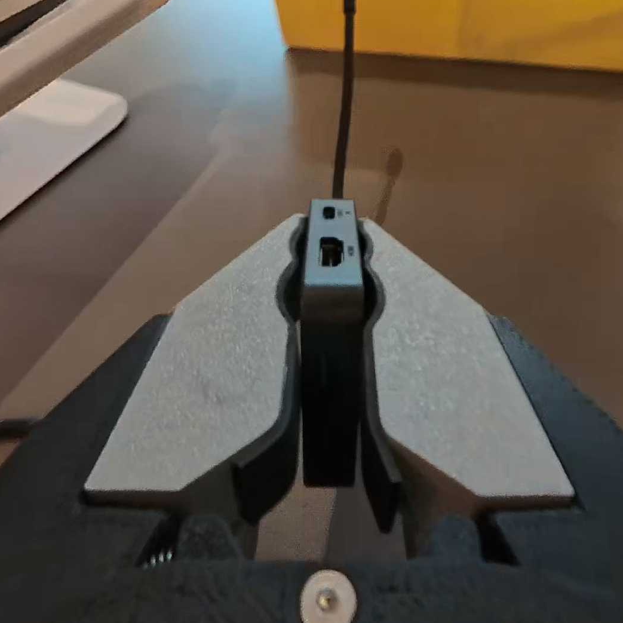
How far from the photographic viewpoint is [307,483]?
0.380 ft

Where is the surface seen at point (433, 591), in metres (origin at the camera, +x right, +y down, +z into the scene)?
(0.013, 0.029, 0.053)

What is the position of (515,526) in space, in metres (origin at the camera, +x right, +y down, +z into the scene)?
(0.026, 0.026, 0.062)

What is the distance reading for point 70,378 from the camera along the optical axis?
217 mm

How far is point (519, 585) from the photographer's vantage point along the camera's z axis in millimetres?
53

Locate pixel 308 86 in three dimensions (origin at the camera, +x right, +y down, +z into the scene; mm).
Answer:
(-1, -163, 329)

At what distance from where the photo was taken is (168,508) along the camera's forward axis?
0.219 feet

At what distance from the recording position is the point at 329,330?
99mm

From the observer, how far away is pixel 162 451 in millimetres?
73

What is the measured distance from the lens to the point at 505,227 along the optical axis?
0.794ft

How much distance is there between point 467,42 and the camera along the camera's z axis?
0.316 m

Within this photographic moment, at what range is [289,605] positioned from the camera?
0.053 meters
